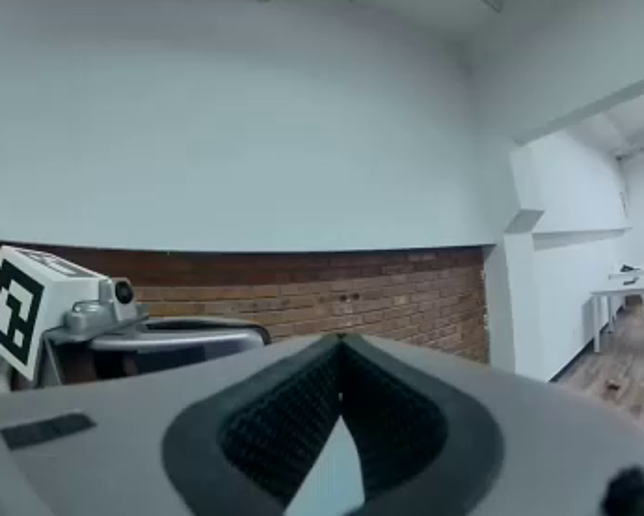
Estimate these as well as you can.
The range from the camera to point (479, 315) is 1.8 metres.
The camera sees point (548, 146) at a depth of 2.3 metres.
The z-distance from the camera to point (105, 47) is 0.8 metres.
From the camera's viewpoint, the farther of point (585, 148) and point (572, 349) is point (585, 148).
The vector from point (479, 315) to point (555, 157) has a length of 2.2 metres.
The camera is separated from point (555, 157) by 2.4 metres.
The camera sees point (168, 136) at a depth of 1.0 metres.
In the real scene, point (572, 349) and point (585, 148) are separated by 3.0 metres, point to point.
